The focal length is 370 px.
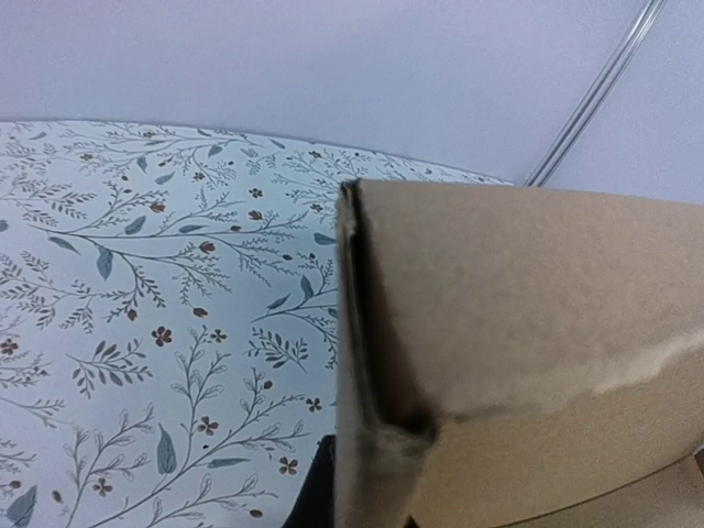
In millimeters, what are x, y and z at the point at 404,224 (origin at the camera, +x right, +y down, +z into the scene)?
(10, -6, 64)

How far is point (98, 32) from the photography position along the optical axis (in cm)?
32.5

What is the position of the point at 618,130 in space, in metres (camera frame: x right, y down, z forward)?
(0.563, -0.267, 0.612)

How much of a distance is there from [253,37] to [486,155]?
19.75 inches

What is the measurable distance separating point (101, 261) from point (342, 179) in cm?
33.1

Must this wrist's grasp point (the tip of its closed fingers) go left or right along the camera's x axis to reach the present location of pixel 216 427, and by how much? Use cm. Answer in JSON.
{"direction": "left", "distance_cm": 9.3}

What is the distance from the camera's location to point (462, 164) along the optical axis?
70.3 cm

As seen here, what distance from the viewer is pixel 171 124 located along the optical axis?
456 millimetres

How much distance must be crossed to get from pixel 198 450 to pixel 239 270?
0.169 m

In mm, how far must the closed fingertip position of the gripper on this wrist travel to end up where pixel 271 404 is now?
187

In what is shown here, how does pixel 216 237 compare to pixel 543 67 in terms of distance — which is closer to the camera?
pixel 216 237

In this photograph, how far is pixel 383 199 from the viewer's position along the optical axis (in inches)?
2.74

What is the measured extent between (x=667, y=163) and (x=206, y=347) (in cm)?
80.3

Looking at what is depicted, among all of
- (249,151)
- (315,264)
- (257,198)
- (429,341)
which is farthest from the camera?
(249,151)

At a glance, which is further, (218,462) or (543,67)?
(543,67)

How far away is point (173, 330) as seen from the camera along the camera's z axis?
0.886ft

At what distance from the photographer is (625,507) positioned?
15.3cm

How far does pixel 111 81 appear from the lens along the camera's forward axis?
37.9 cm

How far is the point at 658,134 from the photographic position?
534mm

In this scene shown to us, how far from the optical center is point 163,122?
1.483 feet

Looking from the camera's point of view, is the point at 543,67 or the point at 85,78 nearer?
the point at 85,78

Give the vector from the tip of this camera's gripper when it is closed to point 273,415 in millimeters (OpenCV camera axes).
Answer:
(-56, 63, 164)

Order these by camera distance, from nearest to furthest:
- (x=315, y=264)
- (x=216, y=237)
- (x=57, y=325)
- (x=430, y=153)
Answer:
(x=57, y=325) → (x=216, y=237) → (x=315, y=264) → (x=430, y=153)

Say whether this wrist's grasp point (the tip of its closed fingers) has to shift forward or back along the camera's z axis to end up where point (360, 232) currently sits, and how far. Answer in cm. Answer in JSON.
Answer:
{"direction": "back", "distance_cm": 2.9}

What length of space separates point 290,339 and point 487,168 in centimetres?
60.2

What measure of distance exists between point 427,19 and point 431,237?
0.527 meters

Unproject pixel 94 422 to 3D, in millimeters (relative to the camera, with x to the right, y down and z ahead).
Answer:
(-171, 110, 196)
